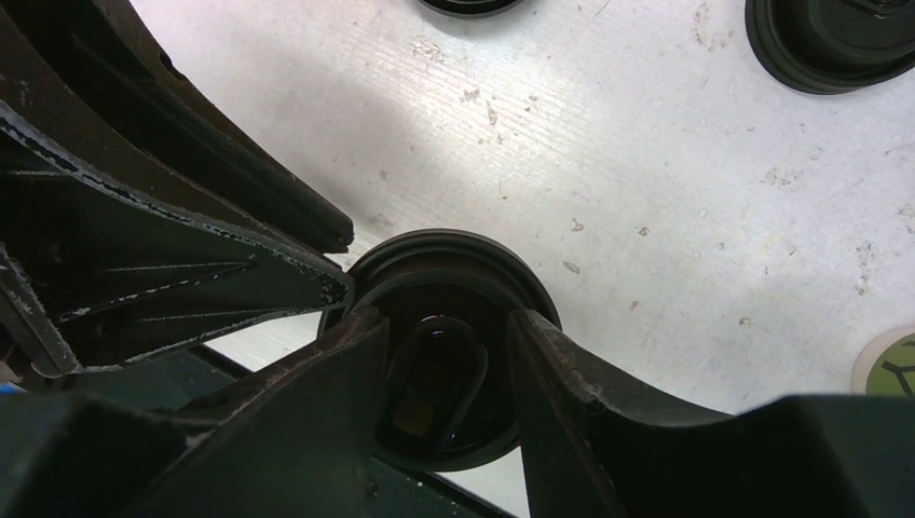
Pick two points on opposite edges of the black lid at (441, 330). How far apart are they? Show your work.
True size ≈ 8.2 cm
Edge pixels: (399, 236), (498, 456)
Size in the image = √((498 - 399)² + (456 - 236)²) = 241 px
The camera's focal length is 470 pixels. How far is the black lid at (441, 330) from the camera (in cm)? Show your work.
Depth = focal length × true size / size in the image = 470 × 8.2 / 241 = 16.0 cm
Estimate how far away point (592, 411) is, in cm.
6.7
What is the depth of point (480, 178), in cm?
27.0
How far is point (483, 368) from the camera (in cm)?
15.0
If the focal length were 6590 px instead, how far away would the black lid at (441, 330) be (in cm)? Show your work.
Depth = focal length × true size / size in the image = 6590 × 8.2 / 241 = 224.2 cm
